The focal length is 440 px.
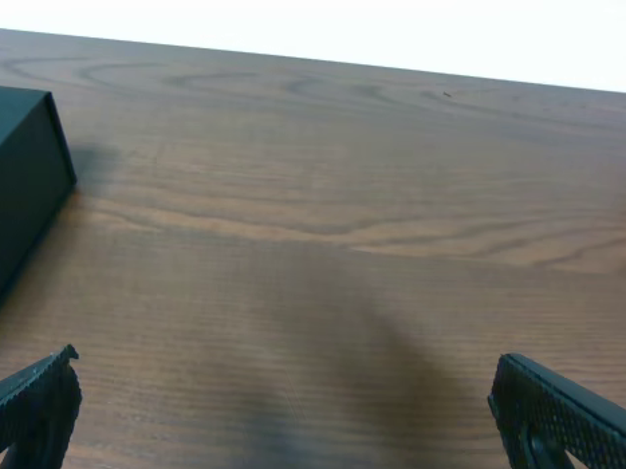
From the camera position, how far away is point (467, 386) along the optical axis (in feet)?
0.865

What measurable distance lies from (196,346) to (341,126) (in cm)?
29.0

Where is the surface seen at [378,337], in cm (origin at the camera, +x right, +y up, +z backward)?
(4.1, -6.5, -28.0)

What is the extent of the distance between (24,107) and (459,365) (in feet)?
1.036

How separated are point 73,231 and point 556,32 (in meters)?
0.597

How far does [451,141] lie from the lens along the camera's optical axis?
467 mm

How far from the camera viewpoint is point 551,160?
0.465 metres

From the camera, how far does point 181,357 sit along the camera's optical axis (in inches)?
9.84

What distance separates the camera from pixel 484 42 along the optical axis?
565mm

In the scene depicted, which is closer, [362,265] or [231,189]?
[362,265]

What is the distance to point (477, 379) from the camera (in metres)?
0.268

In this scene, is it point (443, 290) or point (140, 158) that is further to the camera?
point (140, 158)

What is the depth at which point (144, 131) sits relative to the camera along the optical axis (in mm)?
409

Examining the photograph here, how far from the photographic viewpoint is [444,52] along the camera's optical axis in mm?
574

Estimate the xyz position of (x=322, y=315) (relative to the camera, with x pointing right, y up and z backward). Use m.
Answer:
(0.006, -0.053, -0.285)

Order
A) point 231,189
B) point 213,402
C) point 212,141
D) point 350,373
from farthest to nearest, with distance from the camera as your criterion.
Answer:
point 212,141 → point 231,189 → point 350,373 → point 213,402

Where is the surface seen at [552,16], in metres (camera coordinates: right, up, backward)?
(0.291, 0.265, -0.545)

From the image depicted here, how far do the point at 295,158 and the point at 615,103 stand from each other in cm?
45.5

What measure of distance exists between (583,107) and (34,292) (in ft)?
2.072

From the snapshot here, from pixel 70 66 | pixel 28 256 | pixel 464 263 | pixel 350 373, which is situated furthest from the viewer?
pixel 70 66

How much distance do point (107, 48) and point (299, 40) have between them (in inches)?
9.62

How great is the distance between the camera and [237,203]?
1.160ft

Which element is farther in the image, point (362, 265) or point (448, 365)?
point (362, 265)
